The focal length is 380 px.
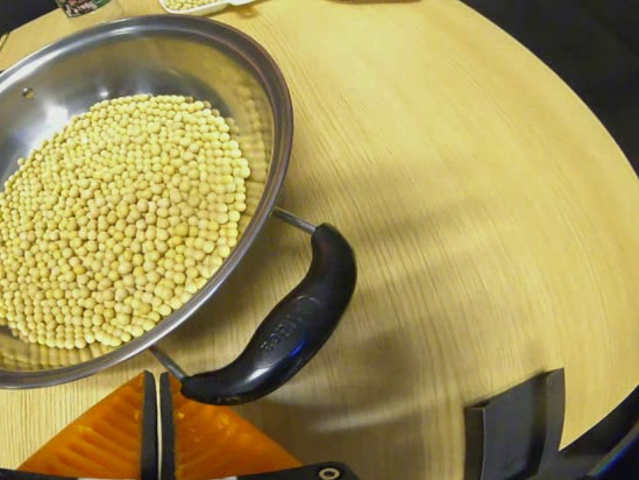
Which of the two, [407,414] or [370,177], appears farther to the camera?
[370,177]

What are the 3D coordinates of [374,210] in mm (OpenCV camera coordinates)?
(30, -17, 198)

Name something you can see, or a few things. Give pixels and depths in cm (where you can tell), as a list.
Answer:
- pot (93,199): 17.8 cm
- wooden table (454,140): 22.2 cm
- curved black handle (279,332)

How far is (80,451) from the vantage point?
0.072 metres

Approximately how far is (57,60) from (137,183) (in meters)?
0.126

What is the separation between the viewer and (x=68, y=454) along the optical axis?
2.71 inches

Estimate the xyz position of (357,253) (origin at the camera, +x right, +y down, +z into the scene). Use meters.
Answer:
(0.020, 0.007, 0.186)

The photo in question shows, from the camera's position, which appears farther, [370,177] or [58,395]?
[370,177]

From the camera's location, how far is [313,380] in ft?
0.510

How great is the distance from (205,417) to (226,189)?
0.403ft

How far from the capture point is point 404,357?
0.161 metres

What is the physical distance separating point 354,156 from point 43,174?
0.652 feet

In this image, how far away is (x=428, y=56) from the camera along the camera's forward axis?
26.5 centimetres

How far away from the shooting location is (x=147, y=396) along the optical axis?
0.359 ft

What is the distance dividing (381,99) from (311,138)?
0.210 feet

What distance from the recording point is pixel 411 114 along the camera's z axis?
232 millimetres

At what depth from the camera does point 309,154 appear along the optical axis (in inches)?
8.52

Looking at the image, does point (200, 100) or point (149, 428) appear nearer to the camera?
point (149, 428)
